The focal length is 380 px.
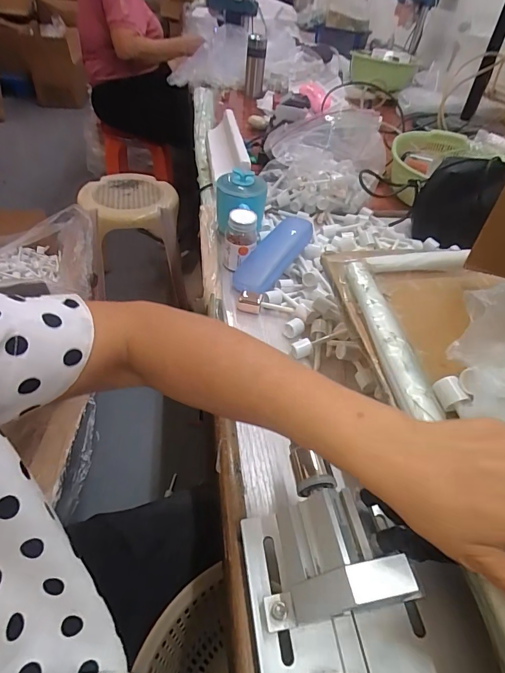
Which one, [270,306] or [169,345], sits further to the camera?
[270,306]

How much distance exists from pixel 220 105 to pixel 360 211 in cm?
97.2

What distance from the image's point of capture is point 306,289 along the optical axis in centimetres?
51.9

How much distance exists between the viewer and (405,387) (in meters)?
0.30

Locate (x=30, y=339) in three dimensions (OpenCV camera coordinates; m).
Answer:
(-0.122, 0.002, 0.209)

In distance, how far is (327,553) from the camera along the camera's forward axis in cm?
23.5

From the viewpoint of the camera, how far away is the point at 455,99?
118.4cm

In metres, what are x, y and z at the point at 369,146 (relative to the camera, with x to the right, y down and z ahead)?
(0.200, -0.325, 0.646)

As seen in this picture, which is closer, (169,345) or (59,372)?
(59,372)

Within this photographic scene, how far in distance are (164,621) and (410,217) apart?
71.0cm

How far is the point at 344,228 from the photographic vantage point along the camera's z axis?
0.63m

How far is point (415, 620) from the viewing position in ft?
0.83

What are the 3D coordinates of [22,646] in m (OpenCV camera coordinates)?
(-0.112, 0.152, 0.185)

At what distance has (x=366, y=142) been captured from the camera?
67.5cm

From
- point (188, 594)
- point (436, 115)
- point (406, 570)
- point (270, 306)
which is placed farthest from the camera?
point (436, 115)

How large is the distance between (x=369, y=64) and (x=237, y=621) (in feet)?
5.51

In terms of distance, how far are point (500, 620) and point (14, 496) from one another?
257mm

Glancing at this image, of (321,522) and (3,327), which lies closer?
(3,327)

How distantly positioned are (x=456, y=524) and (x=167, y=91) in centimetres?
182.6

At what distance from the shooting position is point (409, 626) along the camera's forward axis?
0.25 metres

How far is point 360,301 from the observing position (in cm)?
37.1

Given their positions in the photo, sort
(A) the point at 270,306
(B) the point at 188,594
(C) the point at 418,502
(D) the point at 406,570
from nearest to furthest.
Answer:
(C) the point at 418,502 → (D) the point at 406,570 → (B) the point at 188,594 → (A) the point at 270,306

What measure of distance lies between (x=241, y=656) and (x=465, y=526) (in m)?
0.19
